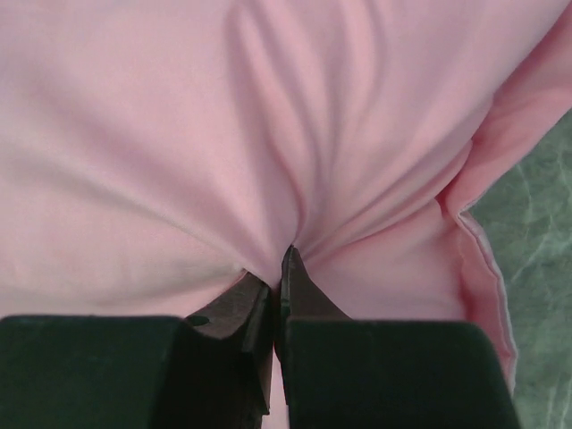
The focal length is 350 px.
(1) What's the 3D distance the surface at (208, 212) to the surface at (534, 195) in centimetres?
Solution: 30.3 cm
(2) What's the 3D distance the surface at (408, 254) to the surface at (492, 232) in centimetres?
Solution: 14.8 cm
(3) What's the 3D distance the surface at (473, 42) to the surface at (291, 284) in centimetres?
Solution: 13.6 cm
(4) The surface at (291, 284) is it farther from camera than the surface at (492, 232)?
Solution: no
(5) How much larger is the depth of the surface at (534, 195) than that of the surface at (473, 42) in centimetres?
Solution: 15.9 cm
